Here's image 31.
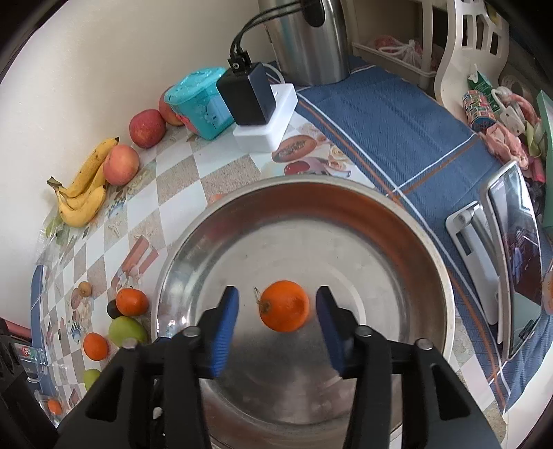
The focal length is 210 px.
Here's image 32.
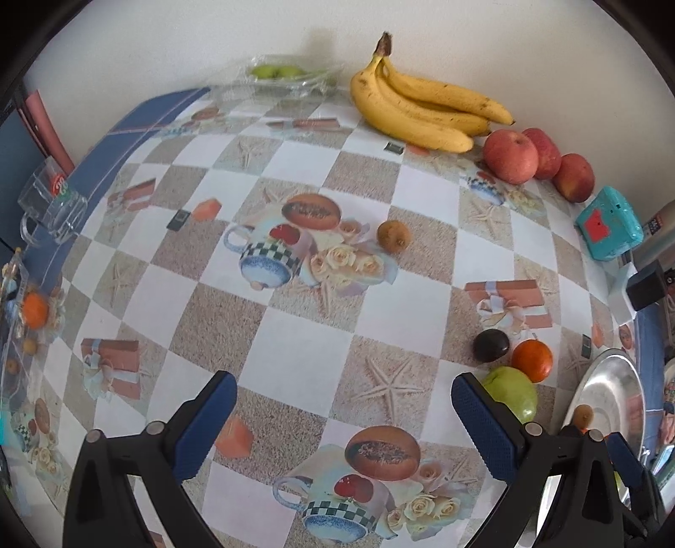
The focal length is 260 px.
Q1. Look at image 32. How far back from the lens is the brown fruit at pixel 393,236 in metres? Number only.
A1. 0.19

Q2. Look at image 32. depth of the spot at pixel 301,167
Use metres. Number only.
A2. 0.24

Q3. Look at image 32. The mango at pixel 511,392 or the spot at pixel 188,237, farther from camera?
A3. spot at pixel 188,237

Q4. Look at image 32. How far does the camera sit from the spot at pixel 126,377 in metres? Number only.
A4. 0.15

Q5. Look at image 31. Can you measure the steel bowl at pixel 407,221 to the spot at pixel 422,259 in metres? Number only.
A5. 0.03

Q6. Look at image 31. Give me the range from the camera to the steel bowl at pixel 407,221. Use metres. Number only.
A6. 0.13

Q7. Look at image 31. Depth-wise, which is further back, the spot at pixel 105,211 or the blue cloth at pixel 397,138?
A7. spot at pixel 105,211

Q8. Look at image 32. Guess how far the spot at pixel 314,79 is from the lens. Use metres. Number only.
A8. 0.24

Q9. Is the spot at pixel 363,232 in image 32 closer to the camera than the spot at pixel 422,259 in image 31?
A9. No

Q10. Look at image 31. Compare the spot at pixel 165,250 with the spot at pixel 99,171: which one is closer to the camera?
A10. spot at pixel 165,250

